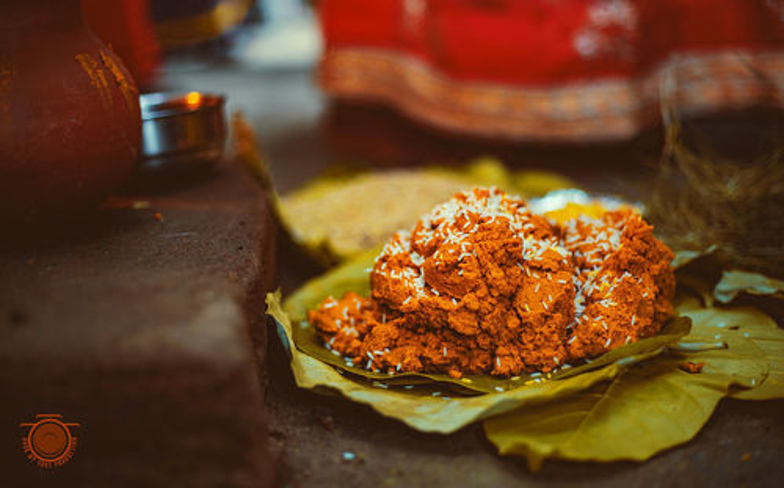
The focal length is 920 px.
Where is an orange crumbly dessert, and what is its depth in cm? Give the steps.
Location: (502, 292)
Edge pixels: (308, 317), (671, 270)
Apparent size = √((671 − 308)² + (317 − 270)²) = 366 px
Physical size ≈ 17.0 cm
Distance from the camera = focal length × physical size ÷ apparent size = 920 × 17.0 ÷ 366 = 42.7 cm
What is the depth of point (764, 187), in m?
0.562
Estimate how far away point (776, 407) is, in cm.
41.0
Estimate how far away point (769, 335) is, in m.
0.445
